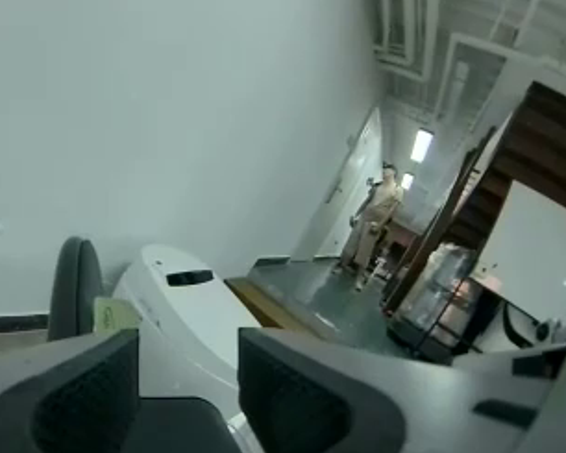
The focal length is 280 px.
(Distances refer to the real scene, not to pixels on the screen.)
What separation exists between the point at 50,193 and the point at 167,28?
0.658m

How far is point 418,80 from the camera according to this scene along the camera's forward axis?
100.67 inches

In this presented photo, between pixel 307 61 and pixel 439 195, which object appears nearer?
pixel 307 61

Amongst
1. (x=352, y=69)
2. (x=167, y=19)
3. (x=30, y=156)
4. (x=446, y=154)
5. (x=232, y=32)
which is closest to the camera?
(x=30, y=156)

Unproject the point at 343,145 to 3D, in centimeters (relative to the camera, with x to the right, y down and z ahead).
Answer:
(63.0, -80.5, 285.1)

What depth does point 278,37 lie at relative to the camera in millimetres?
1200

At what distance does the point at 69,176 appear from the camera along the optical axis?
67.8 centimetres

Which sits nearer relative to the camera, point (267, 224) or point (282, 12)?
point (282, 12)

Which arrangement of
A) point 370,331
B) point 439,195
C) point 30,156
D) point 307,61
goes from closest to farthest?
1. point 30,156
2. point 307,61
3. point 370,331
4. point 439,195

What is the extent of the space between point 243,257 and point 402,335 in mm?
1766

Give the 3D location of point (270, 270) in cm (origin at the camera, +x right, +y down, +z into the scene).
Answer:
(-11.1, 44.7, 286.0)

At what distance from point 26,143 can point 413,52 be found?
2.832m

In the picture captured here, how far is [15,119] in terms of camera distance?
456mm

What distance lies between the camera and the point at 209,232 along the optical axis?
1.559m

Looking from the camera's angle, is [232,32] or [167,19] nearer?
[167,19]

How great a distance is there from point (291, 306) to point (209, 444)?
5.715 ft

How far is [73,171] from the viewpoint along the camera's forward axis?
680 millimetres

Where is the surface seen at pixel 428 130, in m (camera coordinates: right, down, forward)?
(2.006, -1.219, 3.678)

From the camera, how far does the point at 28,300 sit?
0.744 m

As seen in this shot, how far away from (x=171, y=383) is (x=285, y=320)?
4.062 feet

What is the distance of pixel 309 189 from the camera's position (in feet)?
8.690

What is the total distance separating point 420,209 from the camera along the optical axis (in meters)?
5.446

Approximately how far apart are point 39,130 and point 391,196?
13.933 ft
